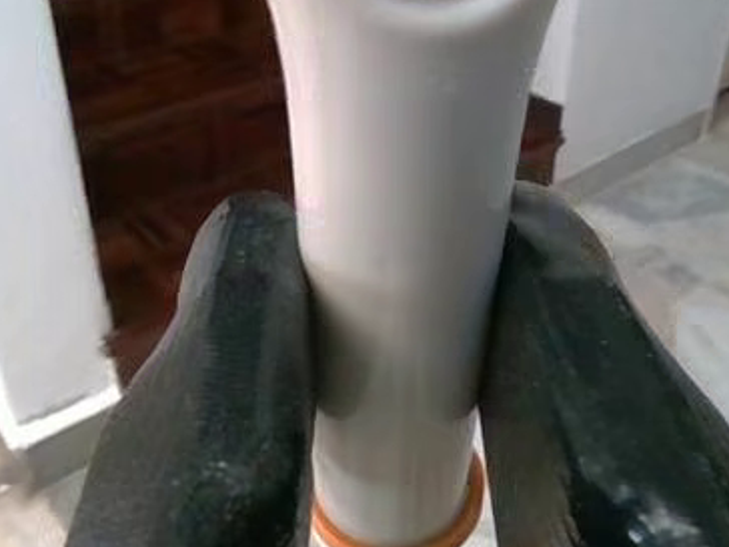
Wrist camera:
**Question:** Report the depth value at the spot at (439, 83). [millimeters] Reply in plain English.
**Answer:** I'd say 62mm.

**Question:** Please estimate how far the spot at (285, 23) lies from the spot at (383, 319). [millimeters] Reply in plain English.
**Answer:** Somewhere around 30mm.

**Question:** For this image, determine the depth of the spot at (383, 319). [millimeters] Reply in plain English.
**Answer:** I'd estimate 79mm.

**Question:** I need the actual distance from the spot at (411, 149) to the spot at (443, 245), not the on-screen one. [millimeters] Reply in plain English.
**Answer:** Roughly 11mm.

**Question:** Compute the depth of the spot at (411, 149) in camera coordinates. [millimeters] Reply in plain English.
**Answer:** Somewhere near 66mm.

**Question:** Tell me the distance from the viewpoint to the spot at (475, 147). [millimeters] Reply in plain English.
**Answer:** The depth is 68mm.

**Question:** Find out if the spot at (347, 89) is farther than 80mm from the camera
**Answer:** no

